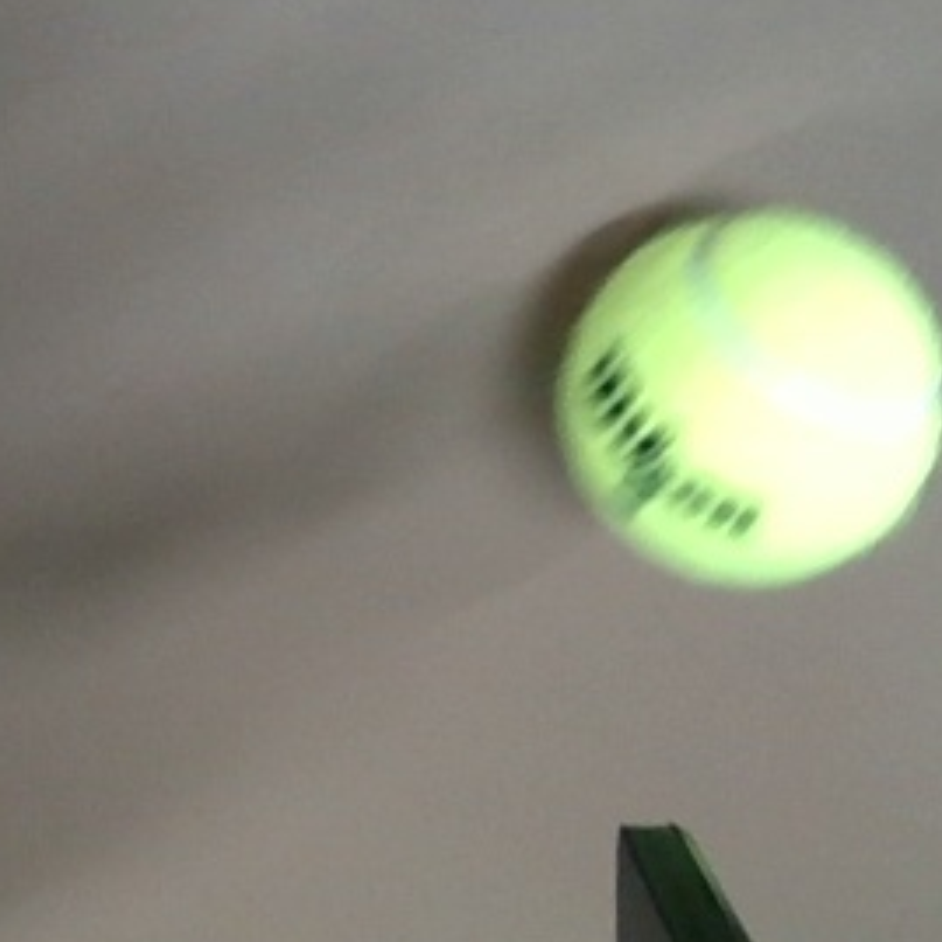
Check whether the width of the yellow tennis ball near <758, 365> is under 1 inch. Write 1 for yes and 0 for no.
0
